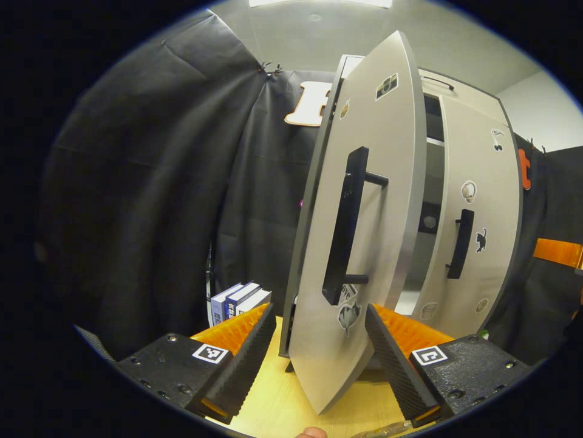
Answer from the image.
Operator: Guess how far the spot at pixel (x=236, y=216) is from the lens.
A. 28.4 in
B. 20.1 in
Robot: A
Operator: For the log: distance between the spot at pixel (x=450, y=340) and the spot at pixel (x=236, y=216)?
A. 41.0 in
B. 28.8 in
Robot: B
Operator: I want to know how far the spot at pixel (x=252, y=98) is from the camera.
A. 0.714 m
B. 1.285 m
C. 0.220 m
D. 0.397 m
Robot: A
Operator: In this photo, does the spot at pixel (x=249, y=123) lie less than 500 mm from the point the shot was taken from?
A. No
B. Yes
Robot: A
